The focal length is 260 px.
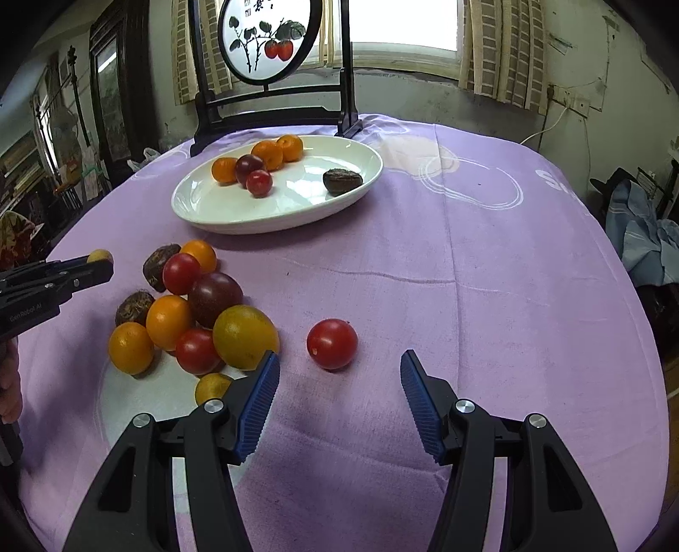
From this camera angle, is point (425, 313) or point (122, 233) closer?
point (425, 313)

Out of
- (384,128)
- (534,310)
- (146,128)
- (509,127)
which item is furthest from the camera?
(146,128)

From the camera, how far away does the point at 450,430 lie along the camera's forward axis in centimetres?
6.8

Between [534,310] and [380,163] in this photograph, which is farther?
[380,163]

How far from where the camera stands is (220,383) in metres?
0.123

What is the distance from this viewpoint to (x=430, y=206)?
0.262m

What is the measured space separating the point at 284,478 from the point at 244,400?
0.214 ft

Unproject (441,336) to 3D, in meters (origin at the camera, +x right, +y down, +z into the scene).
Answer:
(0.066, 0.031, 0.162)

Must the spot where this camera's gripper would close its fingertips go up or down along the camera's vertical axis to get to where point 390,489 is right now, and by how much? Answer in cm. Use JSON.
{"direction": "down", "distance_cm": 6.4}

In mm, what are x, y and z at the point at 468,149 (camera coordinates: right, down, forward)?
(223, -244, 371)

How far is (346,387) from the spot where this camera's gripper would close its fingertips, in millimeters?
24

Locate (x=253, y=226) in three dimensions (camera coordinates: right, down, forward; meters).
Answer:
(-0.071, -0.051, 0.203)

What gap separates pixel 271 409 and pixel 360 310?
8.8cm

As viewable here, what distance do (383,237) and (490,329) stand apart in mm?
121

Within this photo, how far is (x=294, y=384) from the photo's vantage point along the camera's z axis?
5.71 inches

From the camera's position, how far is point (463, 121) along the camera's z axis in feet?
2.639

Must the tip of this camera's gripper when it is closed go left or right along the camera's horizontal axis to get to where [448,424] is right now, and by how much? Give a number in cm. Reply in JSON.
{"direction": "right", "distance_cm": 3.3}

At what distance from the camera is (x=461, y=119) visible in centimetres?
80.4

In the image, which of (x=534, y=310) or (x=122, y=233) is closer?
(x=534, y=310)

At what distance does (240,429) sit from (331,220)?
214 millimetres

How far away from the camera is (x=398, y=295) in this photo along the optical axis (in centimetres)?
18.7

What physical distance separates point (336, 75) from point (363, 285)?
1067mm

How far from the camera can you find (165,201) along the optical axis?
312 millimetres

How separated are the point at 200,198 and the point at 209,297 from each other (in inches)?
8.19

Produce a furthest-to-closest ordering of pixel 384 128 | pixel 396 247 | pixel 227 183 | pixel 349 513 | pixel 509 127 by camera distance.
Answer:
1. pixel 509 127
2. pixel 384 128
3. pixel 227 183
4. pixel 396 247
5. pixel 349 513

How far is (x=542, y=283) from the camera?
0.598ft

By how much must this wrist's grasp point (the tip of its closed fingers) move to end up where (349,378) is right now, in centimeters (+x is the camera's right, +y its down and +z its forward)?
(0.4, 1.6, 1.8)
